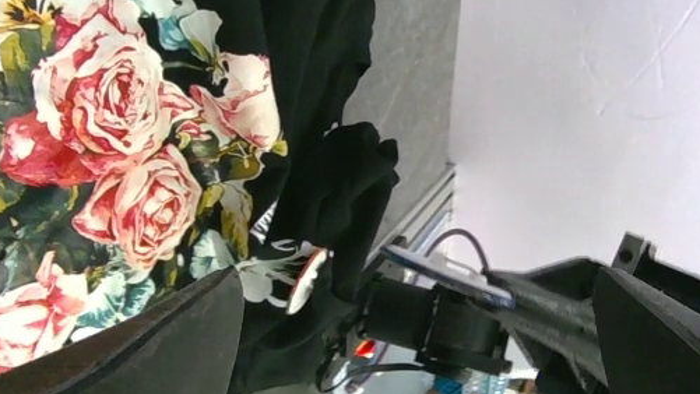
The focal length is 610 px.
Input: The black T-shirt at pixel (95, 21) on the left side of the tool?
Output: Yep
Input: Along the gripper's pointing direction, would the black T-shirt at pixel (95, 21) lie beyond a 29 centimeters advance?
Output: Nope
